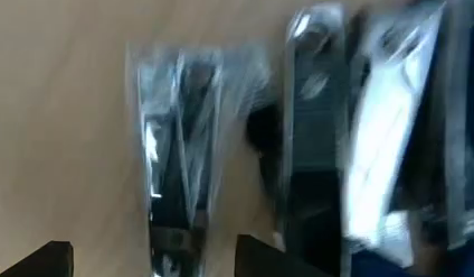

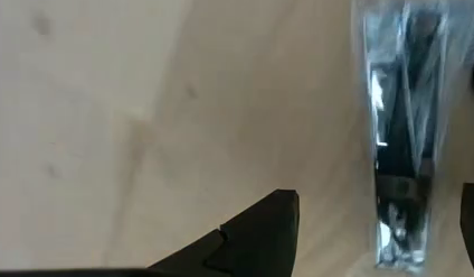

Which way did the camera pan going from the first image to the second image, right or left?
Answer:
left
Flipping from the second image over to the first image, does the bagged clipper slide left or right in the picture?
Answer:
left
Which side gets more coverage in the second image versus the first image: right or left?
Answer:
left
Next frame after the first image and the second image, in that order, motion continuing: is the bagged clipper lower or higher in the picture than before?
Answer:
higher
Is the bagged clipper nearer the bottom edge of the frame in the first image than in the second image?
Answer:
yes
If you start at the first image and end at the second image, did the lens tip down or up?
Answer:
down
